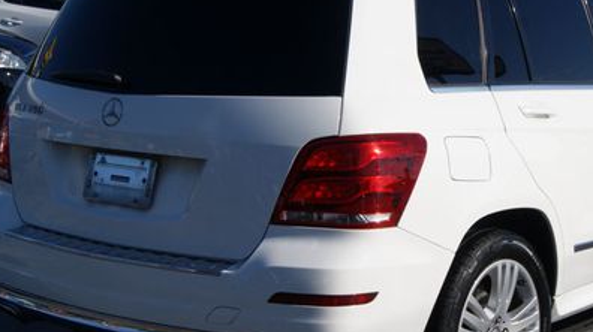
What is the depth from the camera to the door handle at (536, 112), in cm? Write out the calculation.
Opposite edges: (519, 110), (555, 112)
True size across the line of sight ≈ 12.0 cm
Size in pixels = sqrt((555 - 519)^2 + (112 - 110)^2) = 36 px
Focal length ≈ 1140 px
Distance from the camera = focal length * true size / size in pixels = 1140 * 12.0 / 36 = 380.0 cm
